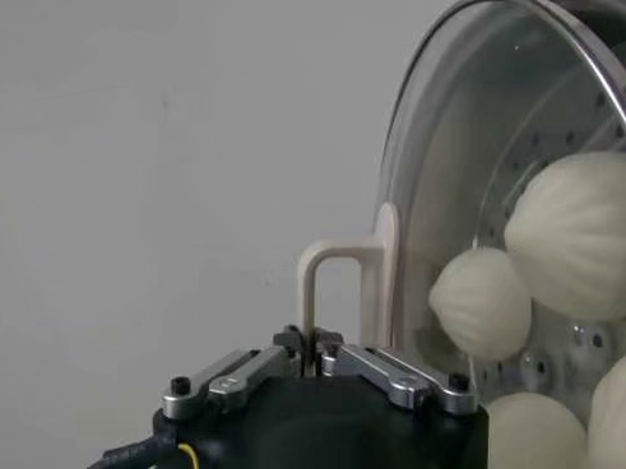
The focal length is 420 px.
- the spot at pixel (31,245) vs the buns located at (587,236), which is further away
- the spot at pixel (31,245)
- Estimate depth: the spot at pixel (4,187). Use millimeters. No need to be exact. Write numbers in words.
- five hundred eleven millimetres
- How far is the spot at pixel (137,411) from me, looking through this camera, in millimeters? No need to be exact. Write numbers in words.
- five hundred fifty-seven millimetres
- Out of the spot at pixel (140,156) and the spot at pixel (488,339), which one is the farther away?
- the spot at pixel (140,156)
